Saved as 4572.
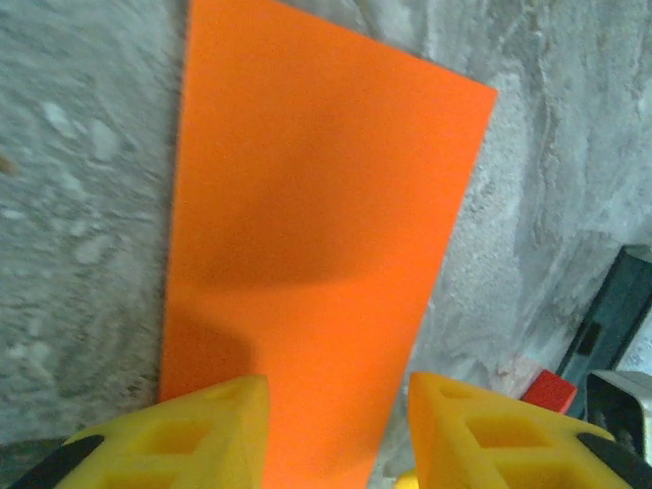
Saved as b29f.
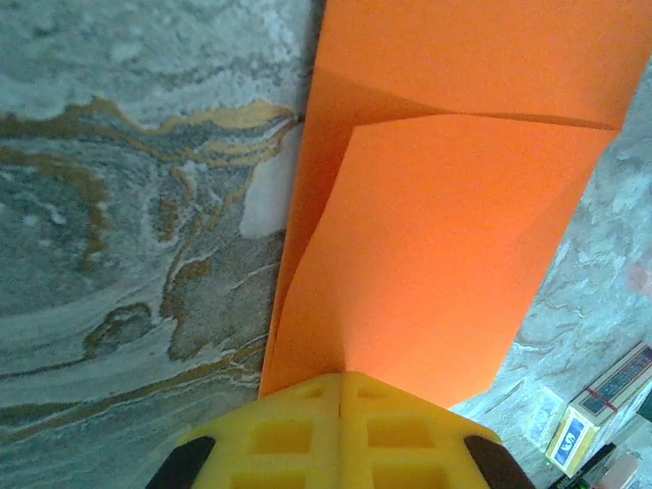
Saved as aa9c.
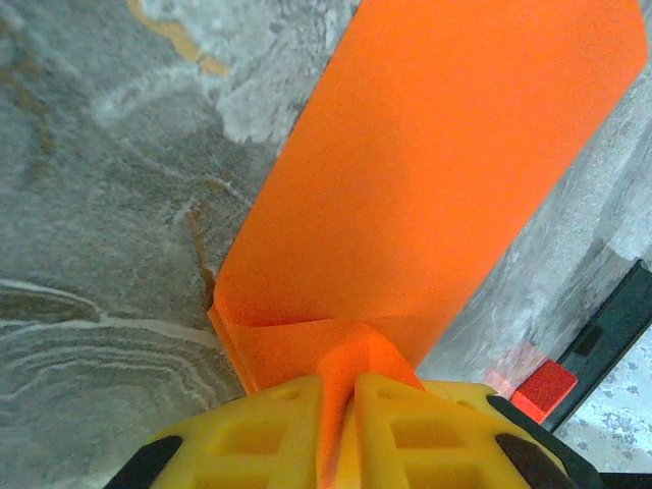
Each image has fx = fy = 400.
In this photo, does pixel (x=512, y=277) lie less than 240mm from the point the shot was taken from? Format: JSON {"result": true}
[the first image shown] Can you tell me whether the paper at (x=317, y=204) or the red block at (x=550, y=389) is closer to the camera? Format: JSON {"result": "paper"}
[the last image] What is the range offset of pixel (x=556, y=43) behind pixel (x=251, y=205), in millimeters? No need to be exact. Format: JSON {"result_mm": 28}
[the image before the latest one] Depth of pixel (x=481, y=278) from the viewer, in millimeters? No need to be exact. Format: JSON {"result_mm": 105}
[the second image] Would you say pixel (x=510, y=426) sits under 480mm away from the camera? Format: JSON {"result": true}
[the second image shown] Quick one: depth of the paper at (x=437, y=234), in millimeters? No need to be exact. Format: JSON {"result_mm": 86}
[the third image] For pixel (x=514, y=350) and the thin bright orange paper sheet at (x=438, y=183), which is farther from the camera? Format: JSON {"result": "pixel (x=514, y=350)"}
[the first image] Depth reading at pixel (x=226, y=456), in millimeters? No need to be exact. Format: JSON {"result_mm": 61}
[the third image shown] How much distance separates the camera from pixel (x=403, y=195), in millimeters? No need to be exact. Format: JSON {"result_mm": 83}
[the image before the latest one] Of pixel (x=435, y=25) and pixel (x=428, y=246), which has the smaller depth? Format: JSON {"result": "pixel (x=435, y=25)"}
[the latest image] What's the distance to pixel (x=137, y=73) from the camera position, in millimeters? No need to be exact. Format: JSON {"result_mm": 42}
